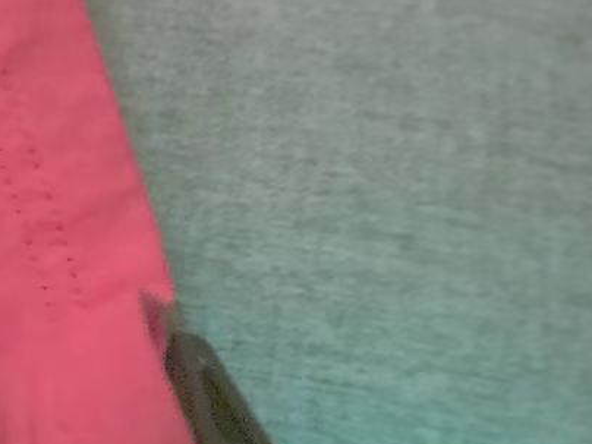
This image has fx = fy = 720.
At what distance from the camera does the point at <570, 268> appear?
Looks like 11.3 centimeters.

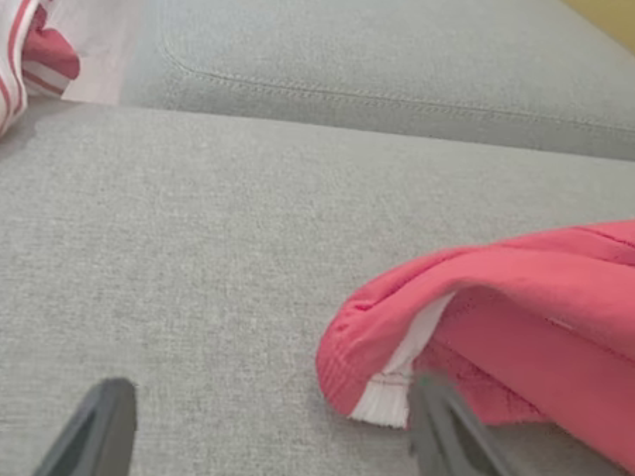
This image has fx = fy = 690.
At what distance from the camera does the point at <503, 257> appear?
Looks like 20.1 centimeters.

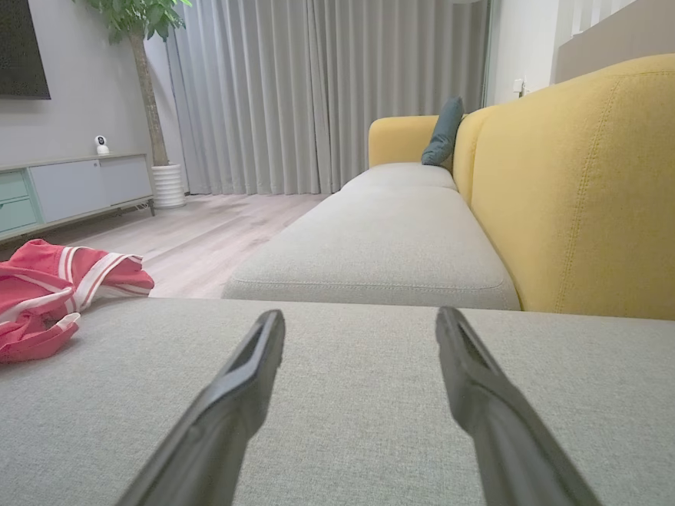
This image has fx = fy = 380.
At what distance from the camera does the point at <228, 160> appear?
Looks like 414.9 centimeters.

